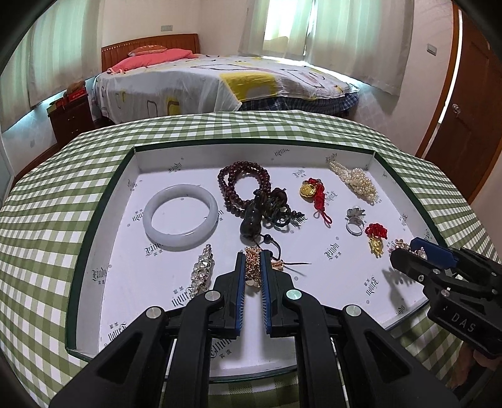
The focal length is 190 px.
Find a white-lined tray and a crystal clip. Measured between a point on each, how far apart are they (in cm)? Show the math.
White-lined tray: at (103, 201), depth ≈ 12.7 cm
Crystal clip: at (202, 273), depth ≈ 12.5 cm
Offset across the image ≈ 10.6 cm
Depth offset = 12.7 − 12.5 = 0.2 cm
Straight-line distance = √(offset across the image² + depth offset²) = √(10.6² + 0.2²) = 10.6 cm
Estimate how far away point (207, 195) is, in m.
0.176
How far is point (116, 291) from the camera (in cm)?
10.8
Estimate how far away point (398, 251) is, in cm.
12.4
